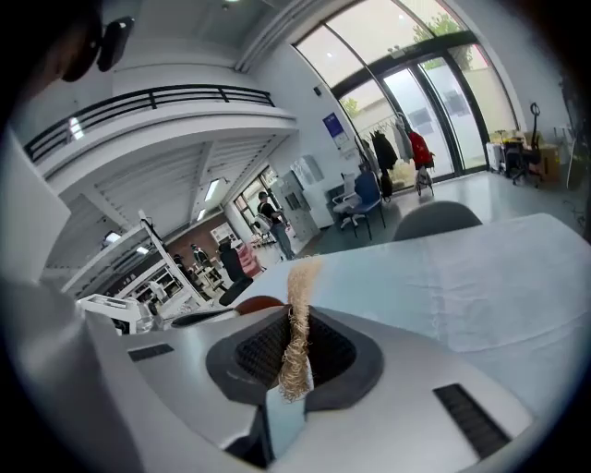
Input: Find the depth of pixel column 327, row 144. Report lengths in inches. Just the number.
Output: 105.8
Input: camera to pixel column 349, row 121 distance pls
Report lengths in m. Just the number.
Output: 2.266
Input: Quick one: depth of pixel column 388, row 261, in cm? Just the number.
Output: 33.7
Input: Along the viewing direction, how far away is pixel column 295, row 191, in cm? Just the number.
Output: 319.9
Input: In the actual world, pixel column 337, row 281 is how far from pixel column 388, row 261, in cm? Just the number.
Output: 15.2
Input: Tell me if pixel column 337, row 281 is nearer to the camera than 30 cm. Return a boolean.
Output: False
